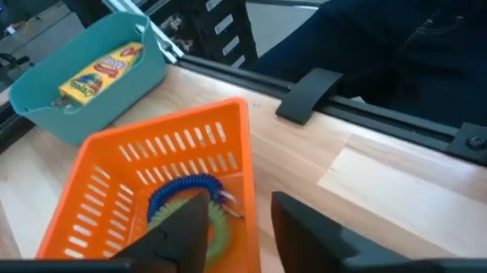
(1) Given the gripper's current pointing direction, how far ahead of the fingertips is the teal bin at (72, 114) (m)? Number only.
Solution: 0.16
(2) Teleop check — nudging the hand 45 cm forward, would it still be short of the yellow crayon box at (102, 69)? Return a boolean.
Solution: false
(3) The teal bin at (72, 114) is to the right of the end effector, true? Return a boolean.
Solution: false
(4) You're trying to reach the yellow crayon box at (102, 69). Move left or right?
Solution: left
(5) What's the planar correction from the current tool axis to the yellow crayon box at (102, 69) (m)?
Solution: left: 0.14, up: 0.04
